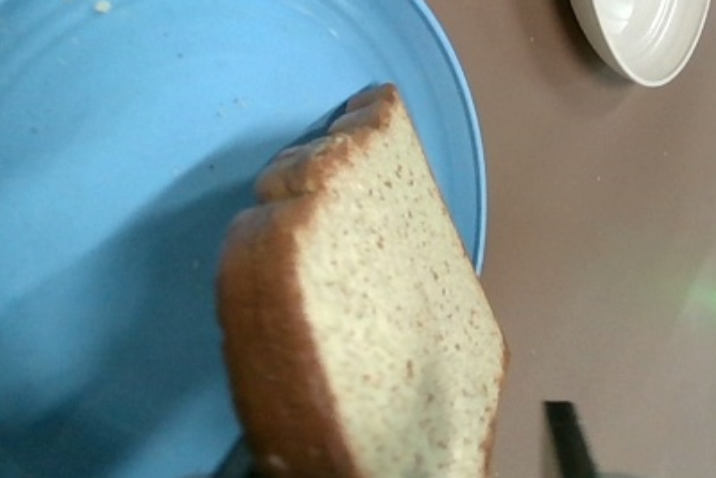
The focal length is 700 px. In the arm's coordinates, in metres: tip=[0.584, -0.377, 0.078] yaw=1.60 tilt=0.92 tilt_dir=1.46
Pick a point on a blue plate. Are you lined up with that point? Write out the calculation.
Blue plate: pixel (81, 136)
Where the gripper would land, going straight down: (418, 434)
Offset right in the picture: about -0.033 m
Offset up in the picture: about 0.069 m
Picture right, in the arm's axes = (cos(yaw), sin(yaw)) = (cos(1.60), sin(1.60)) = (-0.029, 1.000)
Picture up, in the arm's axes = (-sin(yaw), cos(yaw)) = (-1.000, -0.029)
Move = offset right * picture right + offset up * picture up = -0.033 * (-0.029, 1.000) + 0.069 * (-1.000, -0.029) = (-0.068, -0.035) m
Target = tip + move = (0.584, -0.377) + (-0.068, -0.035) = (0.516, -0.412) m
Length of the move = sqrt((-0.068)^2 + (-0.035)^2) = 0.076 m
Lined up (within 0.02 m)? 0.076 >= 0.02, so no
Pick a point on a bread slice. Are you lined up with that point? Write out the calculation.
Bread slice: pixel (367, 353)
Where the gripper would land, going straight down: (418, 434)
Offset right in the picture: about -0.023 m
Offset up in the picture: about 0.032 m
Picture right, in the arm's axes = (cos(yaw), sin(yaw)) = (cos(1.60), sin(1.60)) = (-0.029, 1.000)
Picture up, in the arm's axes = (-sin(yaw), cos(yaw)) = (-1.000, -0.029)
Move = offset right * picture right + offset up * picture up = -0.023 * (-0.029, 1.000) + 0.032 * (-1.000, -0.029) = (-0.031, -0.024) m
Target = tip + move = (0.584, -0.377) + (-0.031, -0.024) = (0.553, -0.401) m
Length of the move = sqrt((-0.031)^2 + (-0.024)^2) = 0.039 m
Lined up (within 0.02 m)? 0.039 >= 0.02, so no
